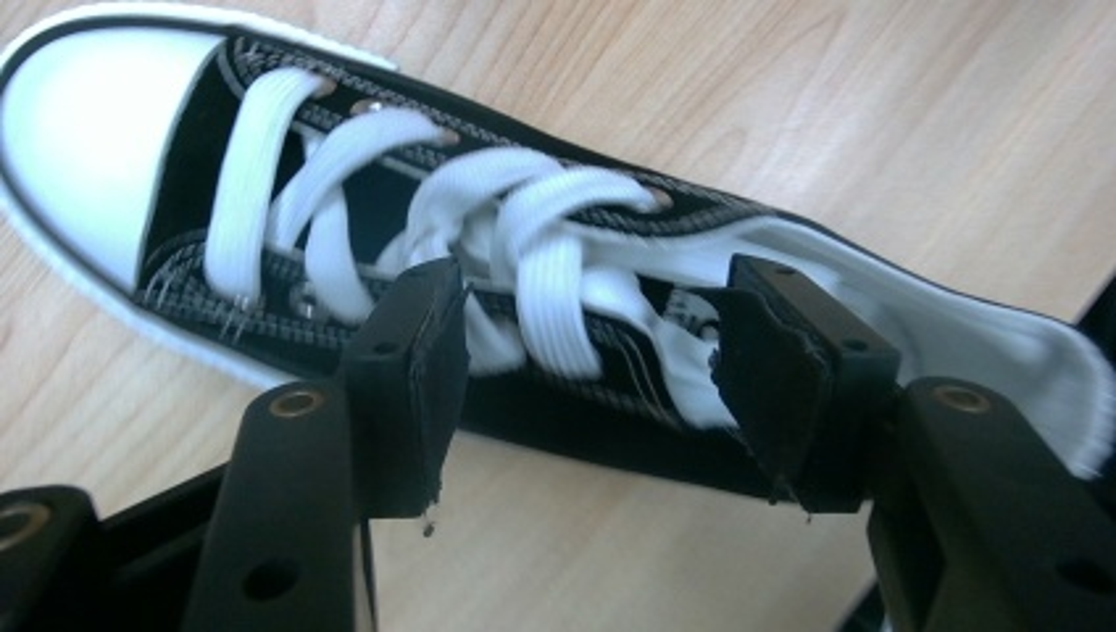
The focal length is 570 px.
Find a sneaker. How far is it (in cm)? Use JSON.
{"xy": [256, 172], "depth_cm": 14.8}
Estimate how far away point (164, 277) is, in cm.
15.9
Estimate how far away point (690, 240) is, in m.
0.154
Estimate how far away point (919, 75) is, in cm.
18.4
